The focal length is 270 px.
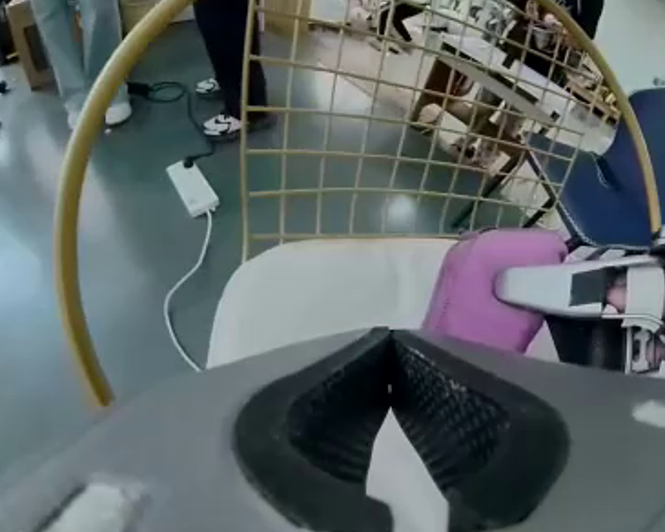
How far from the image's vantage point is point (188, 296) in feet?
2.315

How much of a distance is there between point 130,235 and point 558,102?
1.534 metres

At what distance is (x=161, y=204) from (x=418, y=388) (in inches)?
37.00

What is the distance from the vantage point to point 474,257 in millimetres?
191

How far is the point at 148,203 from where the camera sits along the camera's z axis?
2.639 feet

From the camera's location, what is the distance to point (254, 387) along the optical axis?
0.234ft

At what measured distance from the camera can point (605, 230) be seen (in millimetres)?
416

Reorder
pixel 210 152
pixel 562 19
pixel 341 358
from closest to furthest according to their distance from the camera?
1. pixel 341 358
2. pixel 562 19
3. pixel 210 152

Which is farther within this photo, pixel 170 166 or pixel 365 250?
pixel 170 166

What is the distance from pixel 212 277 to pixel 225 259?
6.2 centimetres

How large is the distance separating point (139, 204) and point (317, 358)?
3.140 feet

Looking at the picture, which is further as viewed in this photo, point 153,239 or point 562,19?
point 153,239

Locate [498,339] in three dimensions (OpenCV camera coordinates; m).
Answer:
(0.113, 0.057, 0.175)

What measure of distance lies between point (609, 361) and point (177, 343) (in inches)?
29.96

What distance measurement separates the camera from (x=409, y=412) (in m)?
0.100

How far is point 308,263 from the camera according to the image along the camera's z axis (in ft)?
0.863

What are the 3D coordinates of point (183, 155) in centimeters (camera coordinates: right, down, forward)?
(-55.3, -36.8, 90.5)

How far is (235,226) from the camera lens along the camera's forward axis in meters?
0.820

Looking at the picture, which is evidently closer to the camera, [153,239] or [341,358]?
[341,358]

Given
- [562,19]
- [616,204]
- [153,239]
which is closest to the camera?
[562,19]

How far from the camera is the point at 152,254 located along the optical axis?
73.8cm

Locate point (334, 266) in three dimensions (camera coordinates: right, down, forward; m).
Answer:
(0.002, 0.001, 0.270)

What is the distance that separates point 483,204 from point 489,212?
4.2 centimetres
